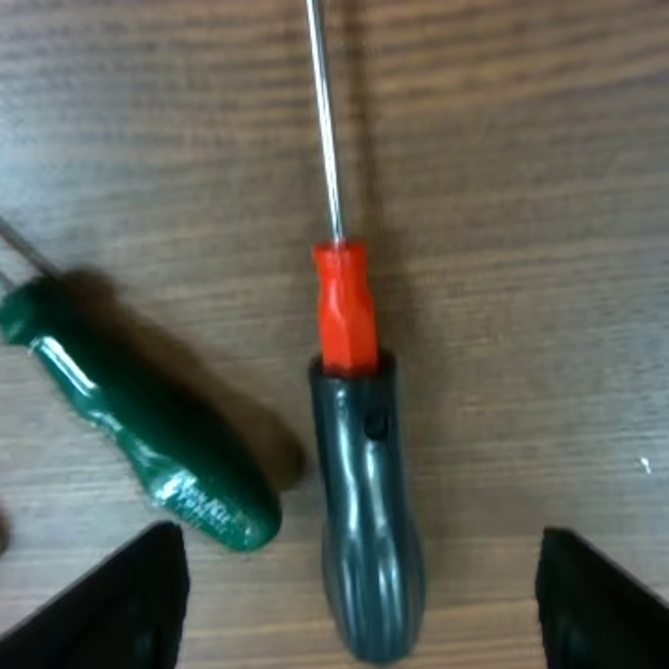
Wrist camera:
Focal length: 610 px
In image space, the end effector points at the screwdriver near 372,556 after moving down.
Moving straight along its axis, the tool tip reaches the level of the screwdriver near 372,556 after 2 cm.
